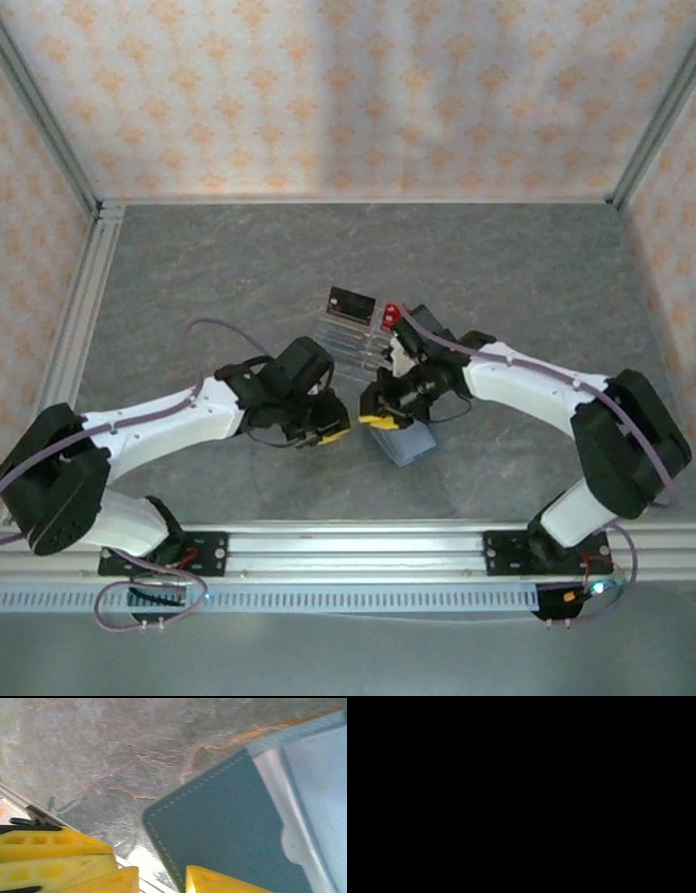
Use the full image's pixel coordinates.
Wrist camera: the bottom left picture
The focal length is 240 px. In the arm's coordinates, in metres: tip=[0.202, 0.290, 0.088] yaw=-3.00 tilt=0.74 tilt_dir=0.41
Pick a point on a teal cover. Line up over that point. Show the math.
Teal cover: pixel (226, 819)
Spot straight below the gripper: (169, 869)
Gap right in the picture ≈ 0.007 m
Gap up in the picture ≈ 0.009 m
Picture right, in the arm's axes = (cos(yaw), sin(yaw)) = (cos(-3.00), sin(-3.00)) = (-0.990, -0.141)
Picture up, in the arm's axes = (-sin(yaw), cos(yaw)) = (0.141, -0.990)
Move = gap right × picture right + gap up × picture up = 0.007 × (-0.990, -0.141) + 0.009 × (0.141, -0.990) = (-0.006, -0.010) m
Target = tip + move = (0.202, 0.290) + (-0.006, -0.010) = (0.196, 0.280) m
Length of the move = √((-0.006)² + (-0.010)²) = 0.012 m
Lined up before moving (within 0.02 m)? 0.012 < 0.02, so yes
